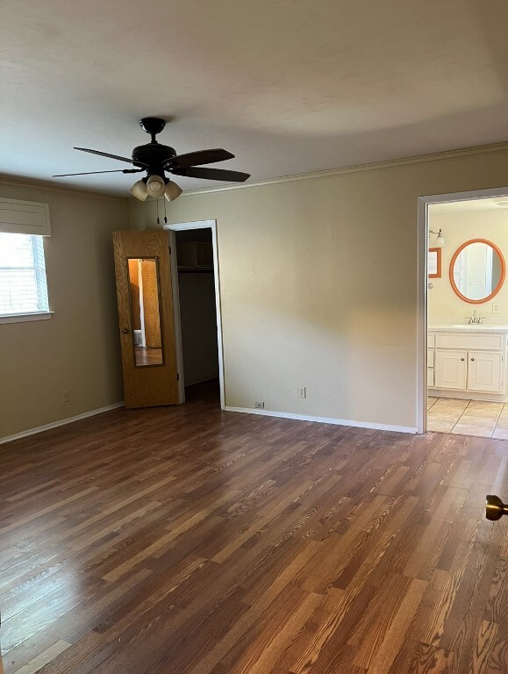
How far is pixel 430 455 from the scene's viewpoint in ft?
13.5

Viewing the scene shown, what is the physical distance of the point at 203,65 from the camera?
2.39 metres

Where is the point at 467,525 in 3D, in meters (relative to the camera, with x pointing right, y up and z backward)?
(1.26, -1.11, -2.92)

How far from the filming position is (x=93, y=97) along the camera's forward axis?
2.77 metres

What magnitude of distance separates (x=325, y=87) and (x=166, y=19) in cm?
107

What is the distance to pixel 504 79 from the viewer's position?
2699 millimetres

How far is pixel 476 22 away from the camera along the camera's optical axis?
2.08 meters

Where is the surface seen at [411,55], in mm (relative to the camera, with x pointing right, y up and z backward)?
(754, 1343, -2365)

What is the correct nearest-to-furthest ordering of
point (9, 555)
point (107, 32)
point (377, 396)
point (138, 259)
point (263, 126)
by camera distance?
point (107, 32) < point (9, 555) < point (263, 126) < point (377, 396) < point (138, 259)

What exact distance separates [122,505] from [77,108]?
254cm

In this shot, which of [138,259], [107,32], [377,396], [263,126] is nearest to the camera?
[107,32]

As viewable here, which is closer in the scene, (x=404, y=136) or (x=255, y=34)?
(x=255, y=34)

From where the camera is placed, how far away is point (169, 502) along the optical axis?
338 cm

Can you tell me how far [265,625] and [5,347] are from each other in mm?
3818

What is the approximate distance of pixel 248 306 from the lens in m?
5.51

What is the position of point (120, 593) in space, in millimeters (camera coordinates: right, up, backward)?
(-645, -1241, -2395)

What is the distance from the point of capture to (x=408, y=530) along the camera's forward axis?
2.89 m

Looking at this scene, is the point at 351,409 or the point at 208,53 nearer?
the point at 208,53

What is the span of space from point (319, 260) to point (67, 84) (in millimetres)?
2983

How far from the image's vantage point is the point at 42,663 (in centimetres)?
196

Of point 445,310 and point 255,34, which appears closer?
point 255,34

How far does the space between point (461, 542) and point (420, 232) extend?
2.76 m

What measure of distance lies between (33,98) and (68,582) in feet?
8.53
